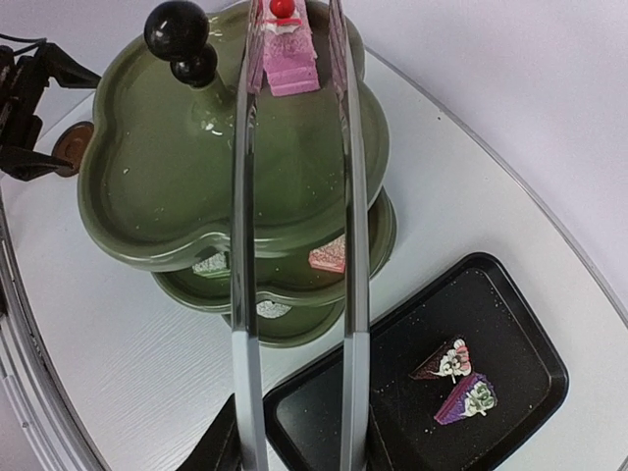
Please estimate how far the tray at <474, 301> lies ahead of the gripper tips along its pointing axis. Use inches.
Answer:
Around 9.5 in to go.
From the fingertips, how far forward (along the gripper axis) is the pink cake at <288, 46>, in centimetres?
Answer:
12.4 cm or so.
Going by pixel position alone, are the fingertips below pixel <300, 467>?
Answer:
No.
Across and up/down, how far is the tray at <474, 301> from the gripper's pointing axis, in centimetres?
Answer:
Aligning the claw with the tray at <474, 301> in the gripper's own frame takes 21.2 cm right and 15.4 cm down.
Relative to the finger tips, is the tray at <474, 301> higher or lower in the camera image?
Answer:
In the camera image, the tray at <474, 301> appears higher than the finger tips.
